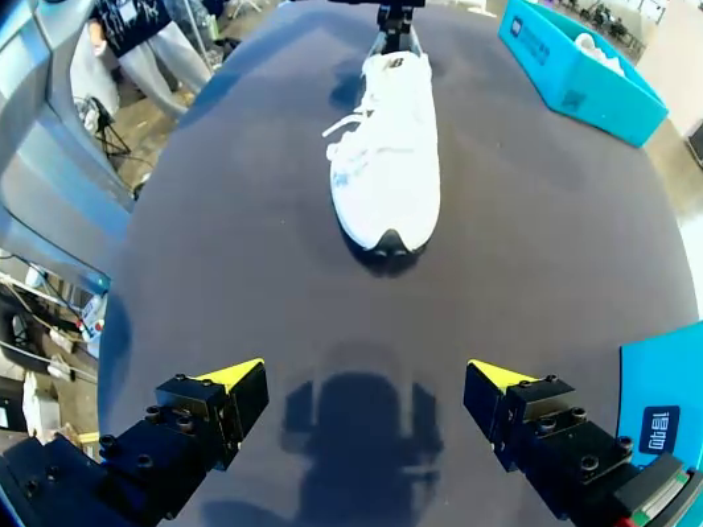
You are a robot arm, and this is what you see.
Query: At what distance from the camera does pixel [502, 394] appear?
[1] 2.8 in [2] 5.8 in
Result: 1
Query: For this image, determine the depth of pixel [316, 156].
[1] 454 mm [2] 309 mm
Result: 2
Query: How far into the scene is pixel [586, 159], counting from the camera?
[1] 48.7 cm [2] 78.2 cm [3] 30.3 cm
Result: 3
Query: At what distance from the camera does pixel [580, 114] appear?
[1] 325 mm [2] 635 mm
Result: 1
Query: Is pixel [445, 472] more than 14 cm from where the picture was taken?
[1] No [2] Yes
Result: 2
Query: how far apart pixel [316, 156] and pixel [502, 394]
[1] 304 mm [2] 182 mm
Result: 1
